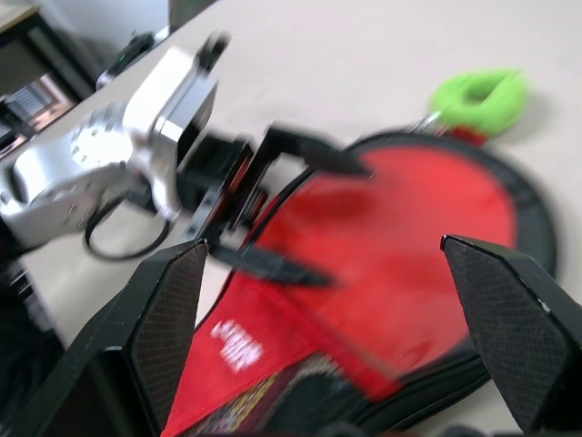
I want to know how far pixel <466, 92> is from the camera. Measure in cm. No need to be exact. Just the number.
28
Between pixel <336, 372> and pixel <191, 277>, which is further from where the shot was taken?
pixel <336, 372>
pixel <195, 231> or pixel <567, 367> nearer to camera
pixel <567, 367>
